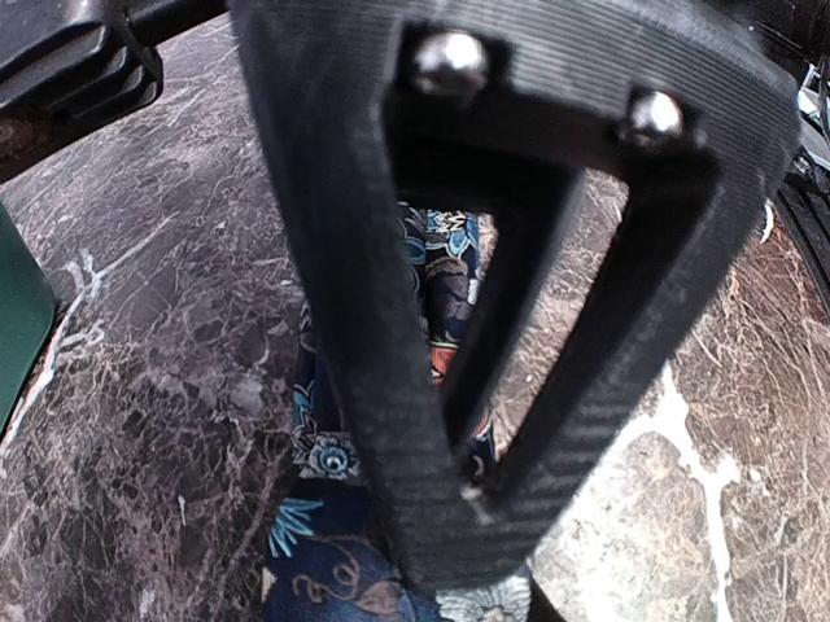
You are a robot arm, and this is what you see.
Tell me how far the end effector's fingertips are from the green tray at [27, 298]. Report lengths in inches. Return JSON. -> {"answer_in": 5.9}
